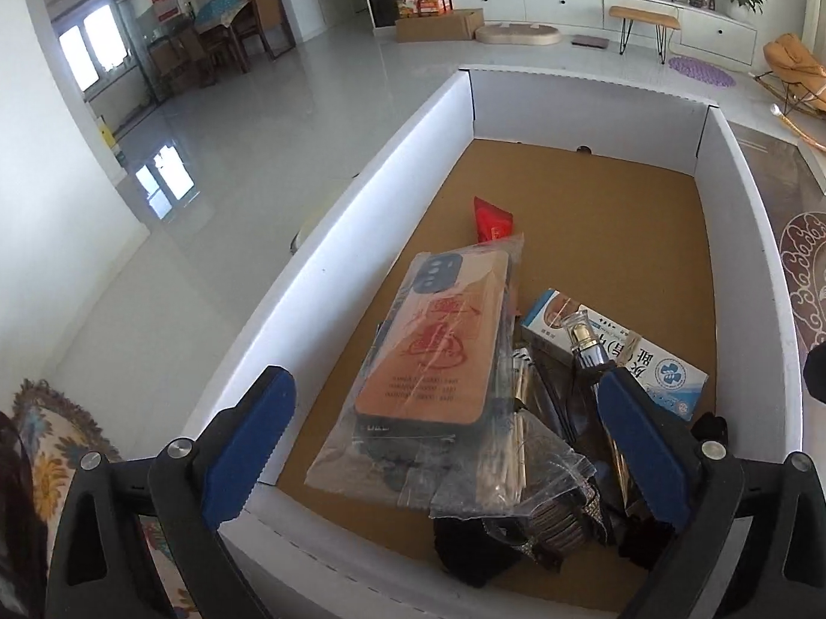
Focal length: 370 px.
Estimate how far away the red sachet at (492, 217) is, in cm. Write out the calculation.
Actual span ≈ 3.4 cm
Edge pixels: (474, 220), (512, 215)
Span in the image = √((512 − 474)² + (220 − 215)²) = 38 px
Distance from the camera = focal length × actual span ÷ span in the image = 370 × 3.4 ÷ 38 = 33.1 cm
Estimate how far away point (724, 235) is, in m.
0.255
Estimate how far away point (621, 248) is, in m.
0.309
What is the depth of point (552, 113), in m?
0.393
